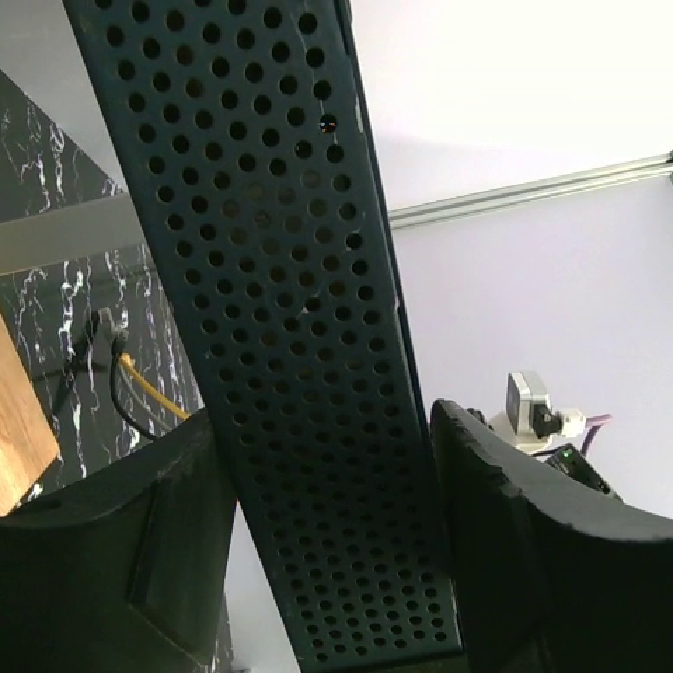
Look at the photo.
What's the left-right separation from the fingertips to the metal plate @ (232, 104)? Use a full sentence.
With respect to the gripper tips, the lateral displacement of the metal plate @ (232, 104) is 0.7 in to the left.

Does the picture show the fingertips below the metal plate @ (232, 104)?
Yes.

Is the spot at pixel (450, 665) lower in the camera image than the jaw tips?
Yes.

